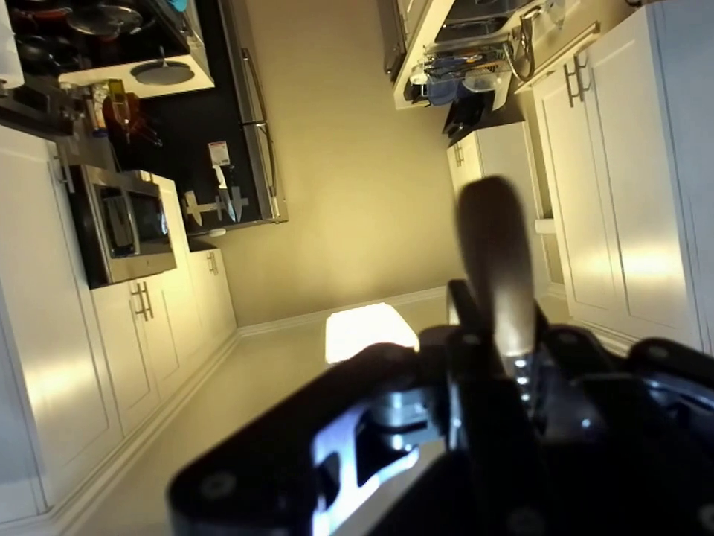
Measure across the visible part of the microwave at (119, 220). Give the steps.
Real size ≈ 39.9 cm
Edges: (109, 171), (132, 279)
Size in pixels = √((132 - 109)² + (279 - 171)²) = 110 px
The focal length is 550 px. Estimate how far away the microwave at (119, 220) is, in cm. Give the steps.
Distance from the camera = focal length · real size / size in pixels = 550 · 39.9 / 110 = 199.5 cm
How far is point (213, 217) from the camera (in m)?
3.069
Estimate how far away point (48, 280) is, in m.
1.522
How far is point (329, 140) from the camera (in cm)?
392.5
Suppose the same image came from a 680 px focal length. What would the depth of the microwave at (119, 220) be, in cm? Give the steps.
Distance from the camera = focal length · real size / size in pixels = 680 · 39.9 / 110 = 246.7 cm
